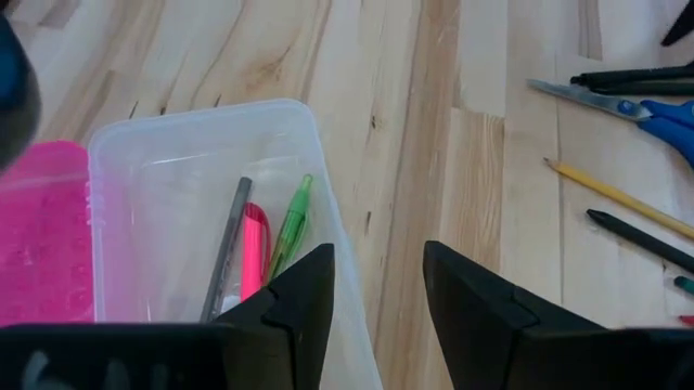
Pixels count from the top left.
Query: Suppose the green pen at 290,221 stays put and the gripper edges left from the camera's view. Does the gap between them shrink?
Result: yes
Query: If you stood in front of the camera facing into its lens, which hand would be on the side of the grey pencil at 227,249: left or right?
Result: right
